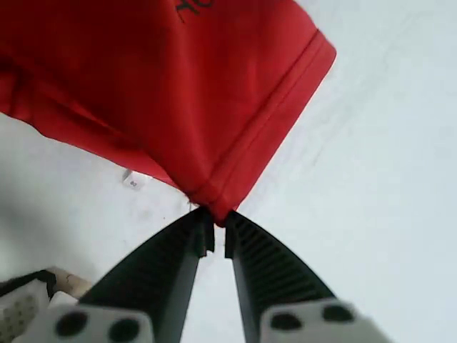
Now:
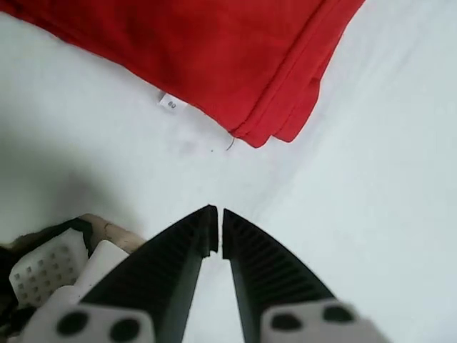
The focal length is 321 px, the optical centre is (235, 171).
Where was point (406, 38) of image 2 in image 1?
[319, 144]
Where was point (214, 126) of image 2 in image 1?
[168, 200]
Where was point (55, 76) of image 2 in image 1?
[36, 154]
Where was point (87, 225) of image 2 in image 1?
[51, 276]
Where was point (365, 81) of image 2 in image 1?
[289, 173]
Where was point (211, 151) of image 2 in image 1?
[165, 219]
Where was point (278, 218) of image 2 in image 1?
[219, 275]
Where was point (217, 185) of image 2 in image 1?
hidden
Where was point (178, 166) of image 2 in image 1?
[135, 230]
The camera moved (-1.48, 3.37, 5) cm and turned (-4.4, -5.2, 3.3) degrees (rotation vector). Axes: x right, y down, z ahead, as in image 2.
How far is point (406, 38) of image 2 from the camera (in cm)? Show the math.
Same point in image 1: (319, 144)
Lens distortion: small
Without the rotation = (319, 144) rotated by (4.4, 5.2, -3.3) degrees = (350, 112)
Shift in y = 112 - 38 = 74 px
Pixels from centre = 112 - 171 = -59 px
Depth = (focal length * move down - pixels from centre * move ahead) / shift = (321 * 3.37 - (-59) * 5) / 74 = (1081.77 - (-295)) / 74 = 1376.77 / 74 = 18.6 cm
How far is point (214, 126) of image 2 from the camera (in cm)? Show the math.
Same point in image 1: (168, 200)
Lens distortion: small
Without the rotation = (168, 200) rotated by (4.4, 5.2, -3.3) degrees = (199, 178)
Shift in y = 178 - 126 = 52 px
Pixels from centre = 178 - 171 = 7 px
Depth = (focal length * move down - pixels from centre * move ahead) / shift = (321 * 3.37 - 7 * 5) / 52 = (1081.77 - 35) / 52 = 1046.77 / 52 = 20.1 cm
